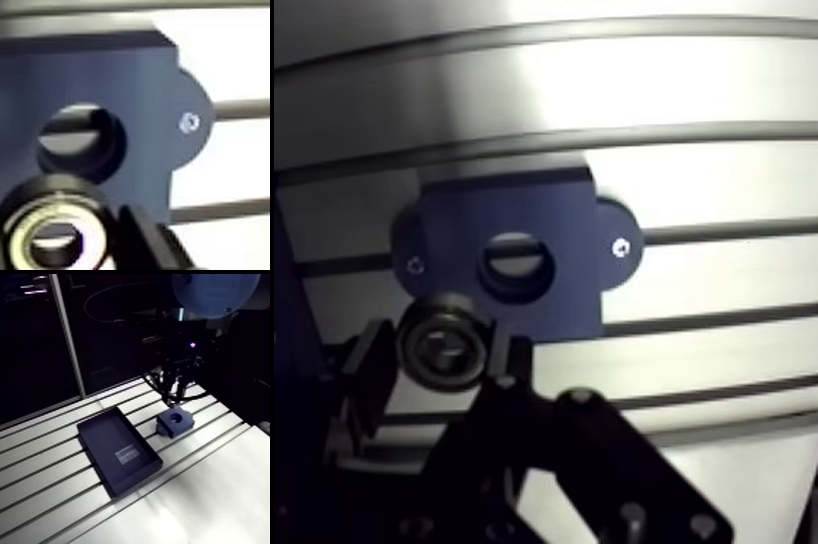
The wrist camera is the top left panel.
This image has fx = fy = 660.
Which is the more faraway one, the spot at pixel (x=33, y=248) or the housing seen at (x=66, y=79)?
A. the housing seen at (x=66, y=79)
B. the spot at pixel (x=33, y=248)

A.

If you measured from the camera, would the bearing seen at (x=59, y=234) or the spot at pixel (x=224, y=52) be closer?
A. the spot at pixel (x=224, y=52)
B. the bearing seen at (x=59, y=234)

B.

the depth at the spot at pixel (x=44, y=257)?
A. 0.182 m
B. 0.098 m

A.

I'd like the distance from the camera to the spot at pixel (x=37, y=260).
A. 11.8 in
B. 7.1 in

B.

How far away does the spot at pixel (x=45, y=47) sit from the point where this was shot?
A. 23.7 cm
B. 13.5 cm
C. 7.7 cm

A.

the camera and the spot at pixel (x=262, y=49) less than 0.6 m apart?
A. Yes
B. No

A.

